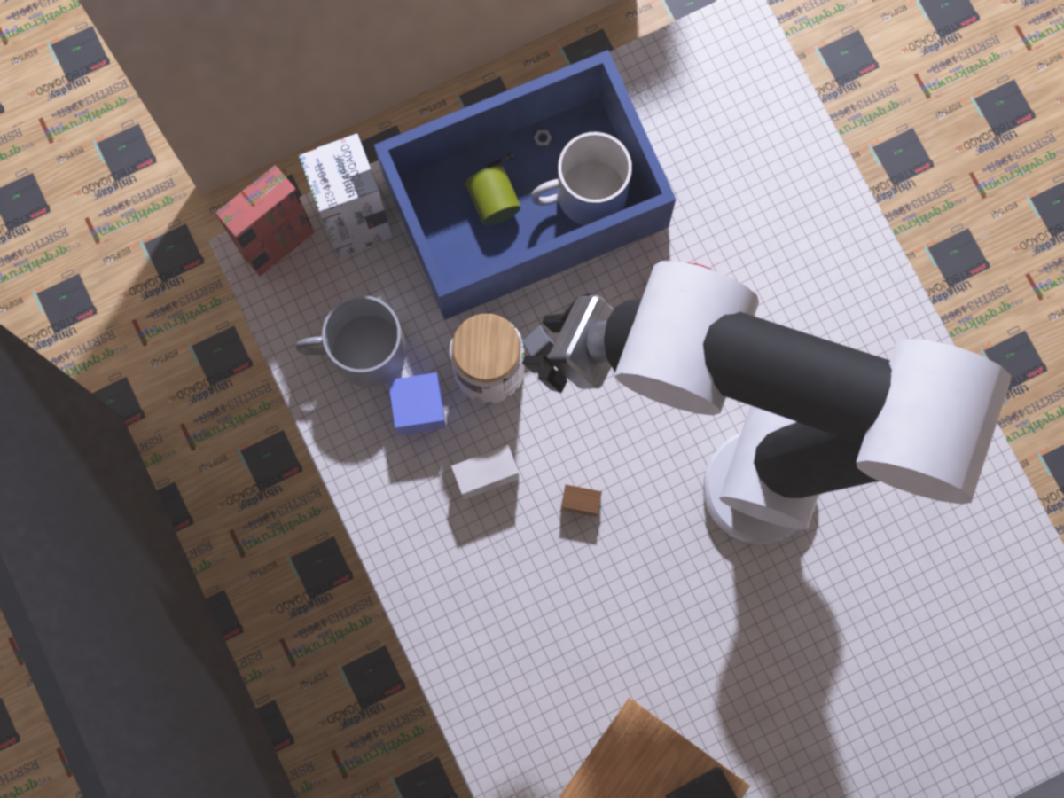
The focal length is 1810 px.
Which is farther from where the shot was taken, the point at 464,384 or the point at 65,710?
the point at 464,384

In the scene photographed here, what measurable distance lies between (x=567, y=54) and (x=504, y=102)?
844 millimetres

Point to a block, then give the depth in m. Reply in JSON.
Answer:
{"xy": [538, 342], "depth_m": 1.808}

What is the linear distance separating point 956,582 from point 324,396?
789mm

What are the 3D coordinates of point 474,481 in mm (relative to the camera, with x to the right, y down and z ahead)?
(-67, 97, 2120)

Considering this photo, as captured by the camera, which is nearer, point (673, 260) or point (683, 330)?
point (683, 330)

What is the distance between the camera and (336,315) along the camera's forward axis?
7.026ft

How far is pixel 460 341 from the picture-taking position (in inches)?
81.57

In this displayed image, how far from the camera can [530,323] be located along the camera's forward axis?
221.0cm

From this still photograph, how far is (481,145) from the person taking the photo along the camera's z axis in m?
2.248

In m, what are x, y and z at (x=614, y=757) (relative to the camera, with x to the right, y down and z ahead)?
(0.089, 0.383, 1.931)

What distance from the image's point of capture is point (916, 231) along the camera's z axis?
2891 mm

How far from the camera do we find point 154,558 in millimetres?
2495

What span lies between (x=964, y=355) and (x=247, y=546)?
1.547 metres

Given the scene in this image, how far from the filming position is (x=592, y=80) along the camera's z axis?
7.181 feet

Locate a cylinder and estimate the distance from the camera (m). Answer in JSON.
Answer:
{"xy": [493, 195], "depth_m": 2.184}

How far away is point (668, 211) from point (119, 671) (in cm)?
82.5

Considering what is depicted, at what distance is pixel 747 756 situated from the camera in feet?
6.939
